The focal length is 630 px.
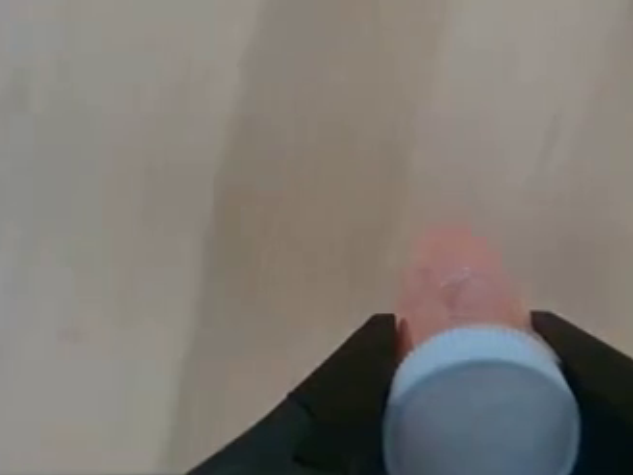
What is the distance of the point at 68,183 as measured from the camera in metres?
0.178

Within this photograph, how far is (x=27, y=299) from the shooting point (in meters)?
0.184

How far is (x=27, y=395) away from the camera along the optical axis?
0.614ft

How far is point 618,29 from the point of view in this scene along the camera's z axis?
0.154 metres

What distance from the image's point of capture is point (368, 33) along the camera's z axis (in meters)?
0.163

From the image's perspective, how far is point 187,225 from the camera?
0.575 ft

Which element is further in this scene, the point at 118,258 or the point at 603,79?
the point at 118,258

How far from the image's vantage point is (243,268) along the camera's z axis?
0.573 ft

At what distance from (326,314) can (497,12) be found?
0.306ft

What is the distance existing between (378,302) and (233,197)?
4.9cm

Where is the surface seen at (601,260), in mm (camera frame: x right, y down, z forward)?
(79, 6, 162)

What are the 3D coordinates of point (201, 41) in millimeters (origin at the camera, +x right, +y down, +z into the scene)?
(-29, -52, 169)

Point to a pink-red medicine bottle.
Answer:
(458, 283)

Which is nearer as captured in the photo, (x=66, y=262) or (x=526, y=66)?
(x=526, y=66)

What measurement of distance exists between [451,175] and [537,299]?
42 millimetres

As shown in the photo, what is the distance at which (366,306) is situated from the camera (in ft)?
0.563

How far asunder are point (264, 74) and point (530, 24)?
0.234ft
